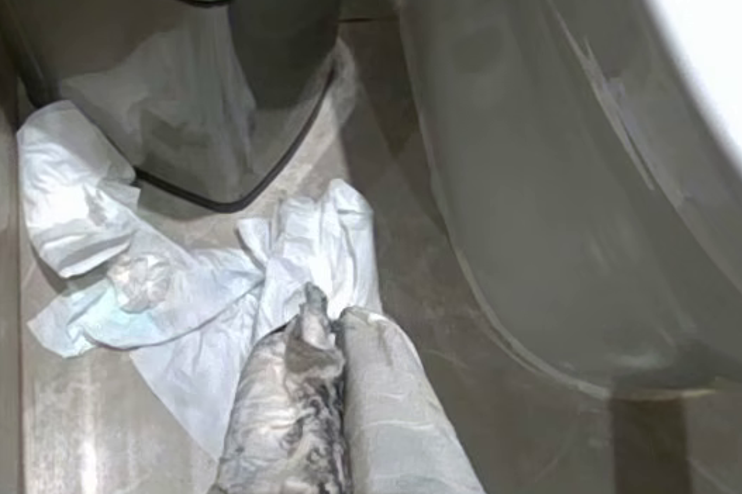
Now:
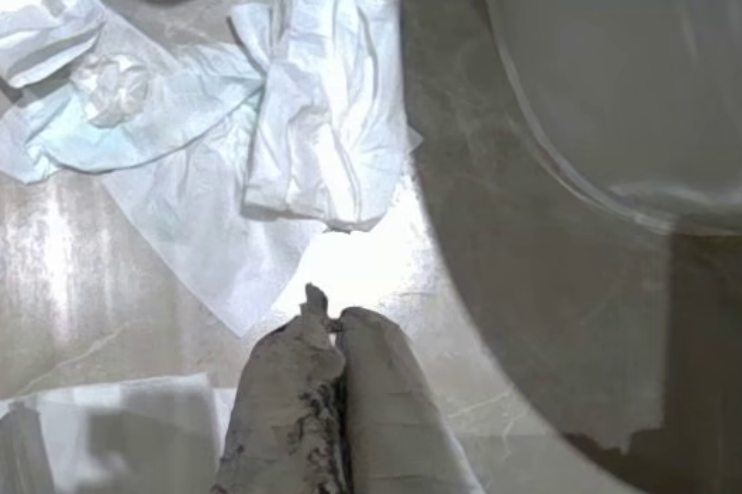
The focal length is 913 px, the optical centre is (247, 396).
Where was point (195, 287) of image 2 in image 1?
[205, 444]
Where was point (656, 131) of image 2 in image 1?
[579, 304]
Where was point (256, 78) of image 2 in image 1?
[258, 273]
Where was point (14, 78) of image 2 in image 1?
[63, 270]
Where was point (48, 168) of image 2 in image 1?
[85, 345]
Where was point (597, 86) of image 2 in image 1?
[531, 273]
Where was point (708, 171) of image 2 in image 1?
[623, 333]
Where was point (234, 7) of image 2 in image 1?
[240, 221]
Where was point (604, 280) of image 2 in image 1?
[557, 438]
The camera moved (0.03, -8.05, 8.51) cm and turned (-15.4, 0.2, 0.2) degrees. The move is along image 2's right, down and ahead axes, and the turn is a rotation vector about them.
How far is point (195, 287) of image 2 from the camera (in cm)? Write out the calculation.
Same point in image 1: (205, 444)
Lens distortion: small
With the camera's turn undone = (205, 444) rotated by (15.4, -0.2, -0.2) degrees = (201, 196)
Parallax in y = 196 − 287 = -91 px
Pixels from centre = 196 − 396 = -200 px
Depth = (focal length × move down − pixels from centre × move ahead) ÷ parallax = (913 × (-8.05) − (-200) × 8.51) ÷ (-91) = (-7349.65 − (-1702)) ÷ (-91) = -5647.65 ÷ (-91) = 62.1 cm
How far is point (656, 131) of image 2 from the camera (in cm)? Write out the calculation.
Same point in image 1: (579, 304)
Lens distortion: small
With the camera's turn undone = (579, 304) rotated by (15.4, -0.2, -0.2) degrees = (597, 42)
Parallax in y = 42 − 131 = -89 px
Pixels from centre = 42 − 396 = -354 px
Depth = (focal length × move down − pixels from centre × move ahead) ÷ parallax = (913 × (-8.05) − (-354) × 8.51) ÷ (-89) = (-7349.65 − (-3012.54)) ÷ (-89) = -4337.11 ÷ (-89) = 48.7 cm
